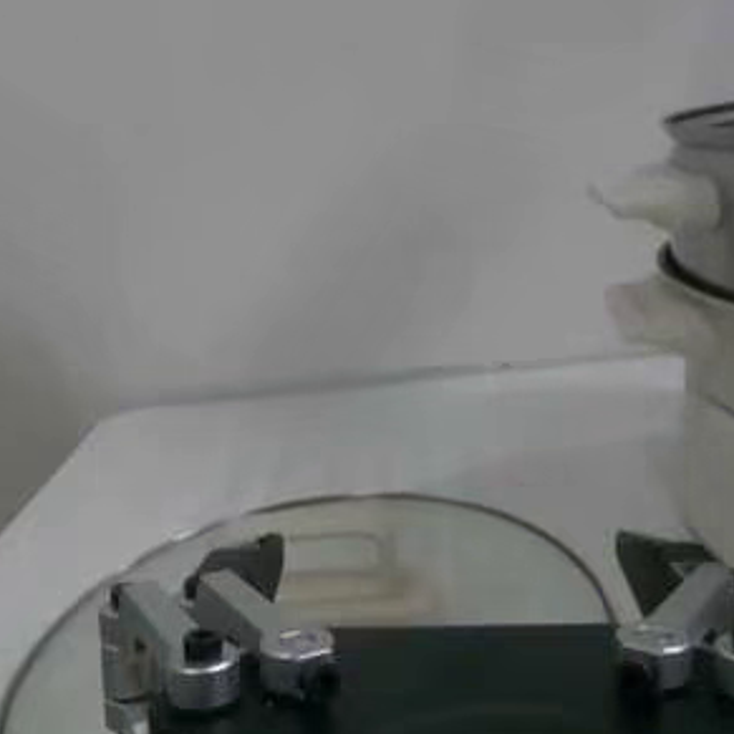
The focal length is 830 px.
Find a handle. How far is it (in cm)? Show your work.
Pixel: (662, 195)
Edges: (617, 182), (719, 212)
Size in pixels = sqrt((719 - 617)**2 + (212 - 182)**2) = 106 px
True size ~ 4.9 cm
Distance = focal length * true size / size in pixels = 830 * 4.9 / 106 = 38.4 cm
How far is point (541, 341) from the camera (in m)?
0.73
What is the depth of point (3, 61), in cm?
65.7
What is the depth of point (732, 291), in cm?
35.8
